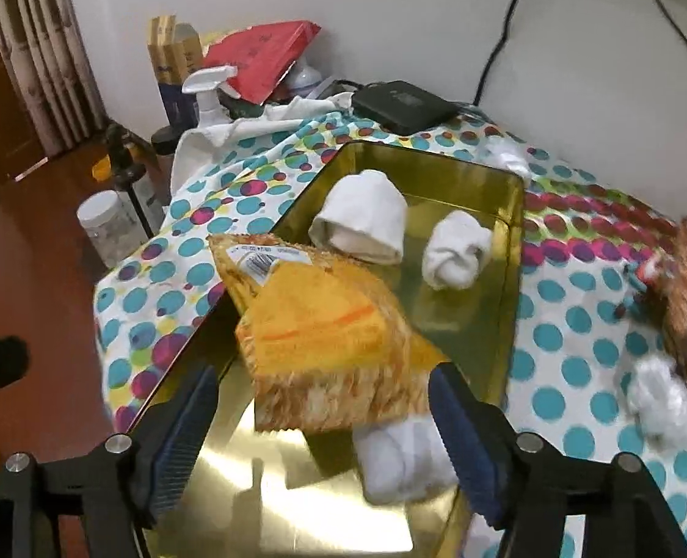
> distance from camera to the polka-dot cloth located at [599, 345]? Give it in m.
0.216m
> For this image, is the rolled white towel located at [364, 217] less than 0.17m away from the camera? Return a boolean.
False
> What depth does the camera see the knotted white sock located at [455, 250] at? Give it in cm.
22.6cm
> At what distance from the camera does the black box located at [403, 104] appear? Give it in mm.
426mm
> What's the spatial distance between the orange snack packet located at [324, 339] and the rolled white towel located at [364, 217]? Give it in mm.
116mm
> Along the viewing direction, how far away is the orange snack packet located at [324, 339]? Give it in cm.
15.7cm
